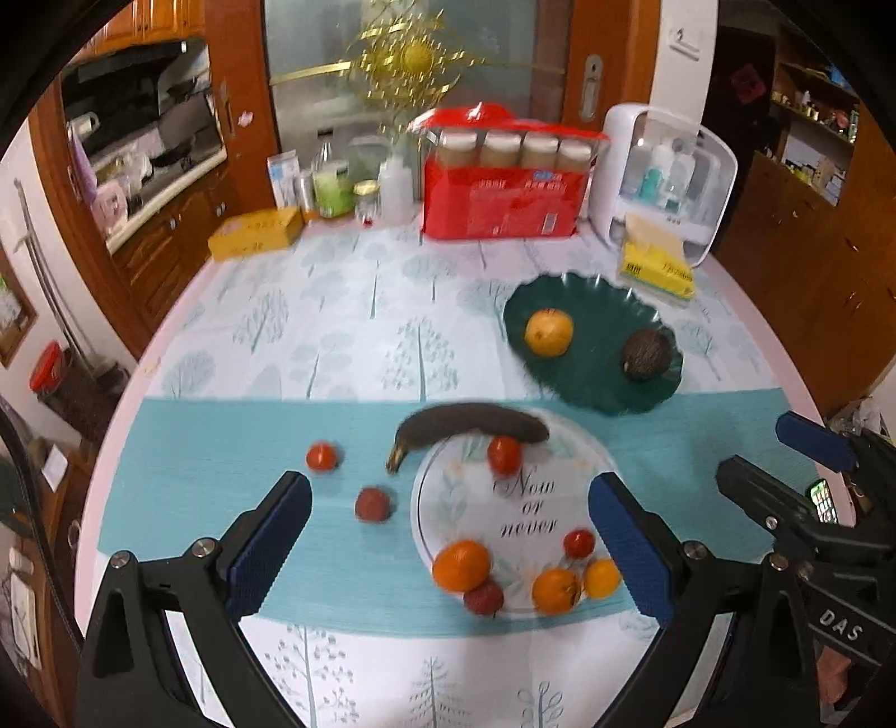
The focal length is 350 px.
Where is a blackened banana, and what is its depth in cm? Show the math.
Location: (469, 424)
Edges: (393, 443), (532, 414)
Apparent size = sqrt((532 - 393)^2 + (443 - 414)^2) = 142 px
Physical size ≈ 13.1 cm
Distance = focal length * physical size / apparent size = 350 * 13.1 / 142 = 32.3 cm
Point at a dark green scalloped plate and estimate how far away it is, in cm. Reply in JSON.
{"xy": [594, 387], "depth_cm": 36.3}
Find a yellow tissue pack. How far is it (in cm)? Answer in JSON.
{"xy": [658, 264], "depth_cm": 45.3}
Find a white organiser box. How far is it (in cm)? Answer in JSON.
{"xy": [667, 180], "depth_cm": 48.1}
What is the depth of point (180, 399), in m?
0.348
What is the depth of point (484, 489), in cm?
29.9
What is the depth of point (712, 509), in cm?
27.0
